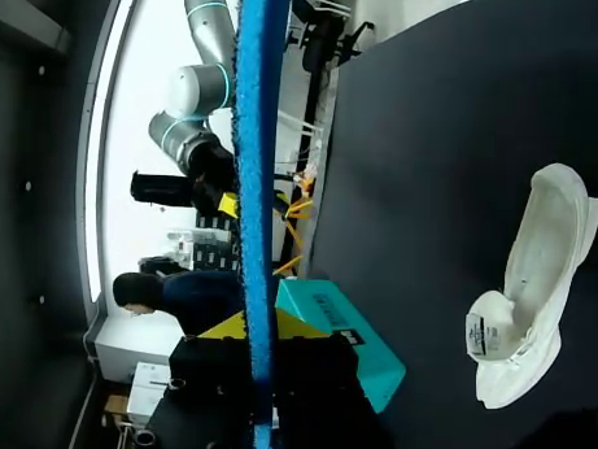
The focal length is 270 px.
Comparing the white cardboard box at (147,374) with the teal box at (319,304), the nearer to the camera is the teal box.
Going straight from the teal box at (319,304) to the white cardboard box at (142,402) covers 116.4 inches.
